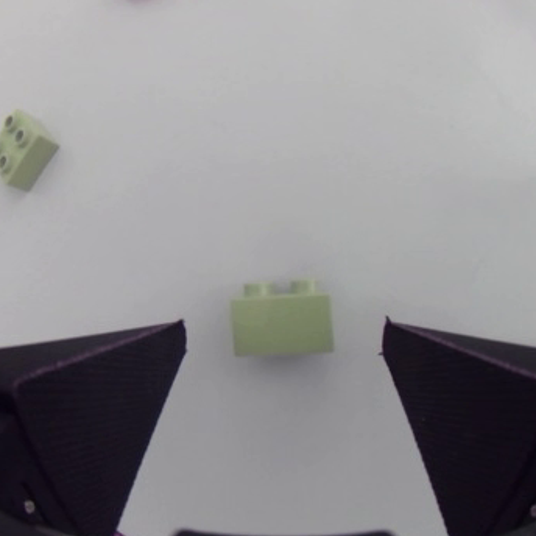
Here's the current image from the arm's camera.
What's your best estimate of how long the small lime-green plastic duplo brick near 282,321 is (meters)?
Around 0.030 m long.
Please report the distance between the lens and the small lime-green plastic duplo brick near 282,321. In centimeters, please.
The camera is 10.5 cm from the small lime-green plastic duplo brick near 282,321.
